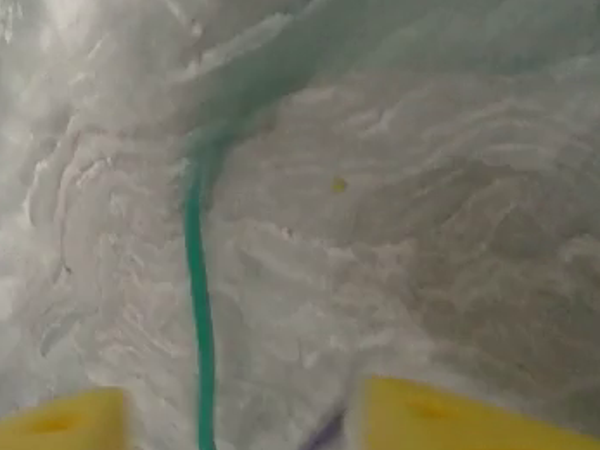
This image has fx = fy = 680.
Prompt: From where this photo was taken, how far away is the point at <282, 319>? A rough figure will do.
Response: 5 inches

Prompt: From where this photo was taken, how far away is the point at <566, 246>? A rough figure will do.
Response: 4 inches

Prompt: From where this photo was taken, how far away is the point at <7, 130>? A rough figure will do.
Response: 6 inches

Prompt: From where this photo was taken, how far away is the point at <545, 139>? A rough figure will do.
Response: 4 inches

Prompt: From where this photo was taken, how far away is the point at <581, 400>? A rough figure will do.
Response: 4 inches

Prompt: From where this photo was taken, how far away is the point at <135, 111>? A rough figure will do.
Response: 5 inches

